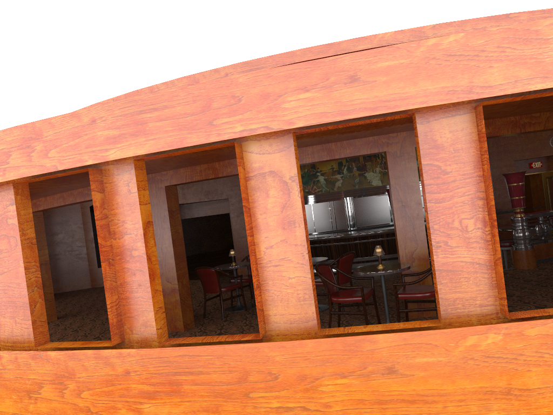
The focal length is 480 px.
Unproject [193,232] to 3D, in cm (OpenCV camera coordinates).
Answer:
(-474, 103, 2740)

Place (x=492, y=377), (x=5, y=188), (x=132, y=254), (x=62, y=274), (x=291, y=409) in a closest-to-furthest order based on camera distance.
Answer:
(x=492, y=377) < (x=291, y=409) < (x=132, y=254) < (x=5, y=188) < (x=62, y=274)

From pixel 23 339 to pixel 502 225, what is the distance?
14.2 meters

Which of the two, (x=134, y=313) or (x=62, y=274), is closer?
(x=134, y=313)

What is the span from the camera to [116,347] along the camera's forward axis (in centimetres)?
402

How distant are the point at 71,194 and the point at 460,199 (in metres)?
6.33

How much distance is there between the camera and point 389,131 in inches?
218

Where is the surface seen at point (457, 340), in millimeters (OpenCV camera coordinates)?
(1187, 831, 3146)

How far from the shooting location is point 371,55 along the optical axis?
3178 millimetres

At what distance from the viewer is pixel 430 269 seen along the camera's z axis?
18.0ft

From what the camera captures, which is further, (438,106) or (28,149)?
(28,149)

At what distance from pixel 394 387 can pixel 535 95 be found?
7.08 feet

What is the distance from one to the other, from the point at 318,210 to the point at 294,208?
39.3ft

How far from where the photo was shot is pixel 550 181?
52.4 ft

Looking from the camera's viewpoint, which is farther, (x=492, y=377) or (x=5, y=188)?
(x=5, y=188)

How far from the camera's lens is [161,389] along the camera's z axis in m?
3.64

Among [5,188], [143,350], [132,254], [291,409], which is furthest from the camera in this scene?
[5,188]

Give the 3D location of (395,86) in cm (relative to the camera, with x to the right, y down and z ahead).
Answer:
(78, -84, 316)

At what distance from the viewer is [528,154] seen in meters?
14.8

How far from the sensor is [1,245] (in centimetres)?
447

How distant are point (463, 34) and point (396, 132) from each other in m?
2.66

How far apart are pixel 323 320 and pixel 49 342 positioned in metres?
3.35

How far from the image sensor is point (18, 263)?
173 inches
